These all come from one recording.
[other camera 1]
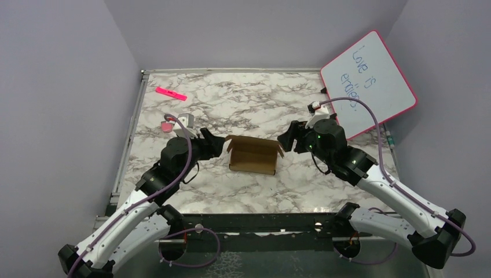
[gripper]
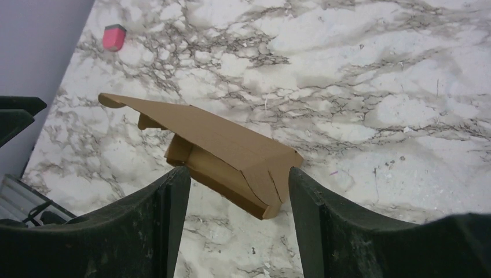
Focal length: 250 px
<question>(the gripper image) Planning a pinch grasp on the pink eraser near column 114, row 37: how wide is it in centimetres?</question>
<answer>About 4.9cm across.</answer>
